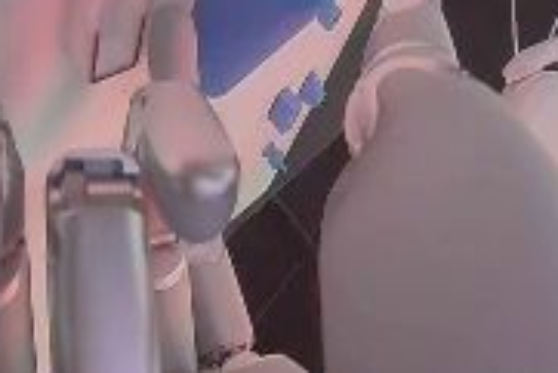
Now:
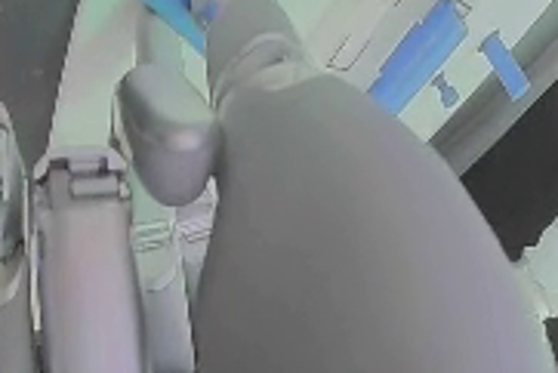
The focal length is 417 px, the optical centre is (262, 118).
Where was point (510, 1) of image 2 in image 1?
out of view
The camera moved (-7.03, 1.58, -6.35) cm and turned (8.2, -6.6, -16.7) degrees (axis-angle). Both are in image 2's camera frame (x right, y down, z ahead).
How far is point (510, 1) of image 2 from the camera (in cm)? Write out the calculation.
In image 1: out of view, so can't triangulate
Estimated depth ~ 28.0 cm
